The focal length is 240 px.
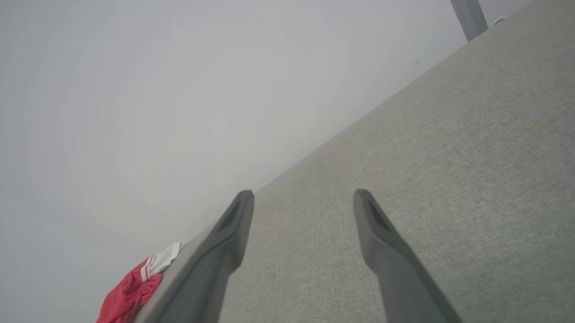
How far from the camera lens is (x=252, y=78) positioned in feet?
1.79

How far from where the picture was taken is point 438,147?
0.793ft

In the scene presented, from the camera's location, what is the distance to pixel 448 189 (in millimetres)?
207

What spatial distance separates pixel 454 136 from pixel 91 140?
80.1 centimetres

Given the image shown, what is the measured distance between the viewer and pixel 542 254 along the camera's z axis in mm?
140

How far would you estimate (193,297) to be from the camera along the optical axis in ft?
0.21

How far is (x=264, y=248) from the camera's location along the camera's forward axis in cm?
34.0

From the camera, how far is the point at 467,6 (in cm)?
46.5

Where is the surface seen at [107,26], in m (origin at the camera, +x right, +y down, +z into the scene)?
(-0.370, -0.277, 0.500)

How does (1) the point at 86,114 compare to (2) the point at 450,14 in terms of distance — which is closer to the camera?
(2) the point at 450,14

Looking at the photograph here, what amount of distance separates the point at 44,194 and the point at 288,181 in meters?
0.85

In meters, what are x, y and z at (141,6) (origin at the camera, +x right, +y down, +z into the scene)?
(-0.287, -0.305, 0.475)

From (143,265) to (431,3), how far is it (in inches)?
33.46

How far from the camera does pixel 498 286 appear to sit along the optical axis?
0.15 metres

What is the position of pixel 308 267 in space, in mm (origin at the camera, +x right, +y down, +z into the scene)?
(23, 113, 263)

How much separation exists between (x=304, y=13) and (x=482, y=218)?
0.46 meters

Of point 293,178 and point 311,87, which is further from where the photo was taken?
point 311,87

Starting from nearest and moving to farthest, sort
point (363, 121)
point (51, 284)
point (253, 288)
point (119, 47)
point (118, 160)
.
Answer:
point (253, 288) < point (363, 121) < point (119, 47) < point (118, 160) < point (51, 284)

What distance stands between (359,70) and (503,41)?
26.8cm

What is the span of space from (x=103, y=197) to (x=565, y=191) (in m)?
0.98

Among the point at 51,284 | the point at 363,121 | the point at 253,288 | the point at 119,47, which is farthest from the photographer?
the point at 51,284

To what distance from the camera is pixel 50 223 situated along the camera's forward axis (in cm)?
86.0

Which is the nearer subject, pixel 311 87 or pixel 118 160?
pixel 311 87
